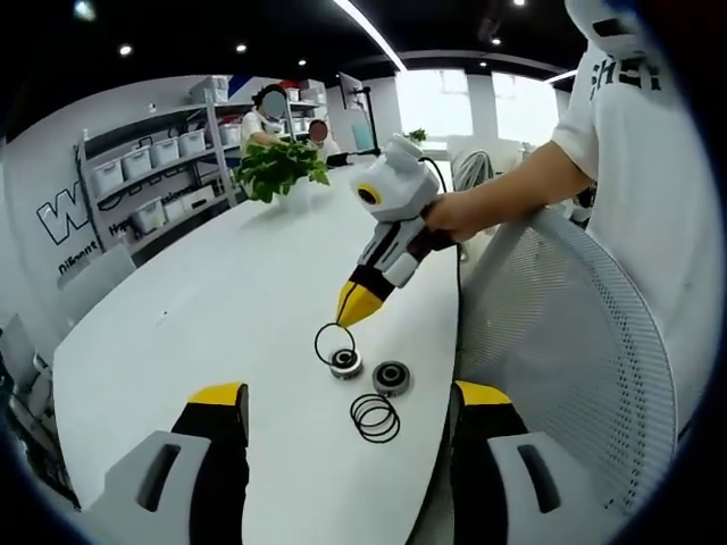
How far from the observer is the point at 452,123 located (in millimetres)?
4430

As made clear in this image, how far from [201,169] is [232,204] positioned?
73.0 cm

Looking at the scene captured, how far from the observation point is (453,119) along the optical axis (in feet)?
14.34

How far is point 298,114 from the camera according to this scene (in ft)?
12.28

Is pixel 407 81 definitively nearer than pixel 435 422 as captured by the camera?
No

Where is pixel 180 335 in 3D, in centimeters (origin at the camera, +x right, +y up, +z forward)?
(-34.5, -11.3, 36.3)

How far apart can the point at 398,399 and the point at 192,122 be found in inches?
134.46

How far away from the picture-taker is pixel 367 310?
23.4 centimetres

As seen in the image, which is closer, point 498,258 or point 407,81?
point 498,258

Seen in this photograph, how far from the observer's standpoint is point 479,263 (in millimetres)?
361

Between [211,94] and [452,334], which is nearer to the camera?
[452,334]

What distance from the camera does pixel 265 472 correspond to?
0.569 feet

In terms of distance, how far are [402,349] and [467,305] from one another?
0.15 m

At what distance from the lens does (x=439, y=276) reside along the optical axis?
424 millimetres

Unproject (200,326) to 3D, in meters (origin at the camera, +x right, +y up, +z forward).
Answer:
(-0.302, -0.095, 0.383)

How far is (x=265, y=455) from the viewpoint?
0.19 metres

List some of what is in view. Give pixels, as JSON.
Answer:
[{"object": "mesh chair", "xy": [568, 329]}, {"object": "thin black rubber ring", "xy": [332, 338]}]

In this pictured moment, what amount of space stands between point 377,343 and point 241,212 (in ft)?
3.49
